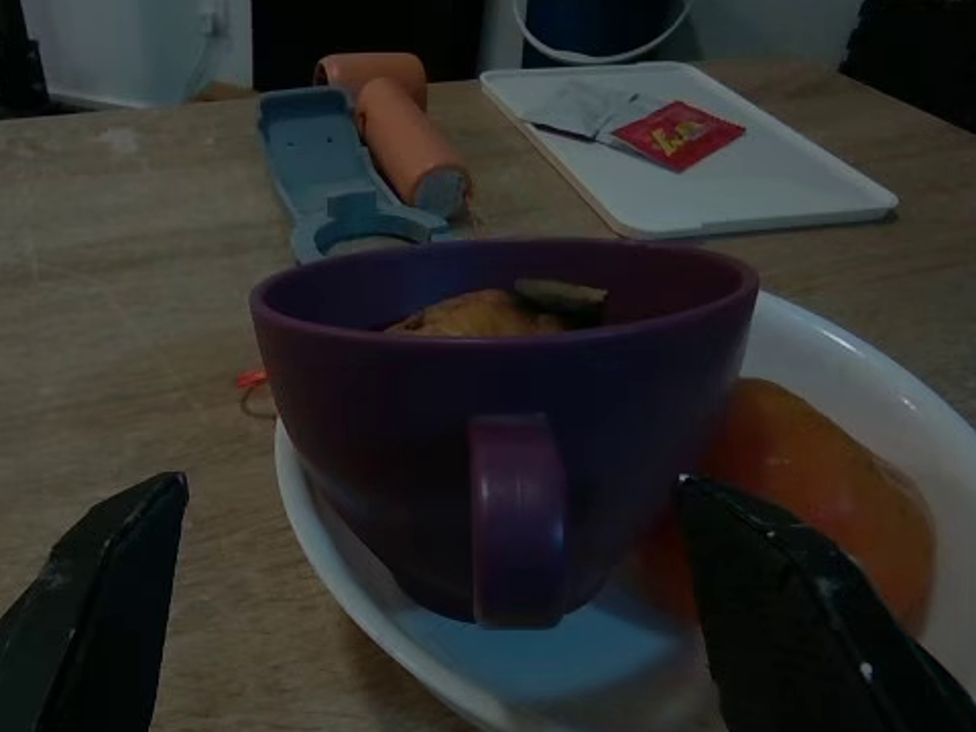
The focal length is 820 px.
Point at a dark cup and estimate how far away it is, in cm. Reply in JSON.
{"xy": [501, 468], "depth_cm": 11.4}
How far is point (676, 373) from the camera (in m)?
0.134
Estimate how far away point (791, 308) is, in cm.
22.8
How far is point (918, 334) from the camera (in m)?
0.315
